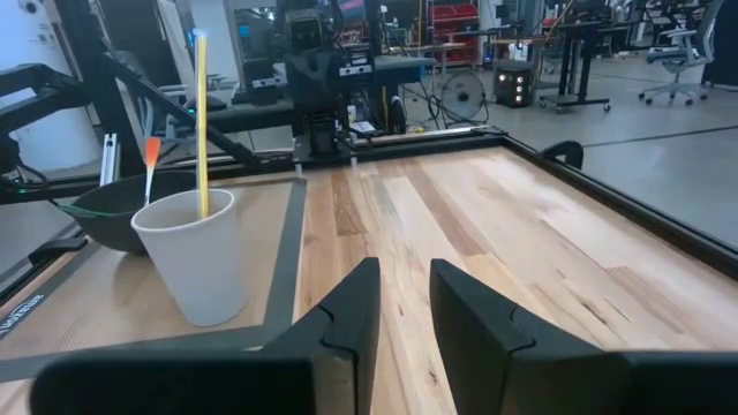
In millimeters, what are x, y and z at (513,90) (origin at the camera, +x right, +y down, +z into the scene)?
(1671, -1382, 4356)

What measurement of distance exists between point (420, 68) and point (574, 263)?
93.0 cm

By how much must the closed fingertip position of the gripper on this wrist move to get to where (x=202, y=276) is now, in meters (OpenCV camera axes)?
(-0.153, 0.039, 0.207)

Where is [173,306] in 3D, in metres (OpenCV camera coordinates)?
(-0.200, 0.099, 0.377)

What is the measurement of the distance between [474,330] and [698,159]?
11.709 ft

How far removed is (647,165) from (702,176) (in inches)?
12.51

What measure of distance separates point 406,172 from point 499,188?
16.8 cm

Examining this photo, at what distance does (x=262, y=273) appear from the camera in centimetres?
41.8

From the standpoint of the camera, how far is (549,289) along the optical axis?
0.350m

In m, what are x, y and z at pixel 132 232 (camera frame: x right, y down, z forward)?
(-0.273, 0.027, 0.425)

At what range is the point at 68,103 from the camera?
67.0 cm

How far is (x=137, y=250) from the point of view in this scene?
0.453 m

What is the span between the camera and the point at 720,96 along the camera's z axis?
421.6 centimetres

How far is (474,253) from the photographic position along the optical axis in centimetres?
41.5

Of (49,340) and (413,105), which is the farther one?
(413,105)

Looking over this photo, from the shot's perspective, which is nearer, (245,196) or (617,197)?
(617,197)

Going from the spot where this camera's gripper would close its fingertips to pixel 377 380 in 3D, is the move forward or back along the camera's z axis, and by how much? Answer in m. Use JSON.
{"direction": "forward", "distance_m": 0.169}

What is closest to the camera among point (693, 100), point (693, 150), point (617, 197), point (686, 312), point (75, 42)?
point (686, 312)

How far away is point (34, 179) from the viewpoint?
70.8cm

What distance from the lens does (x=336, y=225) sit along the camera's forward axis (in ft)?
1.668

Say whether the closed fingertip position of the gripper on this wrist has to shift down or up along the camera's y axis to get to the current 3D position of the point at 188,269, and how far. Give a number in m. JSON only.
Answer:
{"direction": "down", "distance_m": 0.031}

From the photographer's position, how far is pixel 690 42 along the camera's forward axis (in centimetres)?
427.2

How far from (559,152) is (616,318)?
39.4cm

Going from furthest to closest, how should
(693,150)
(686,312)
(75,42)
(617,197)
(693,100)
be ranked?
(693,100)
(693,150)
(75,42)
(617,197)
(686,312)

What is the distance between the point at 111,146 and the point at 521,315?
76.3 centimetres

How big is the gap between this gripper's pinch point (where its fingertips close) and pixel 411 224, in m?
0.386

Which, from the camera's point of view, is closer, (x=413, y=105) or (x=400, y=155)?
(x=400, y=155)
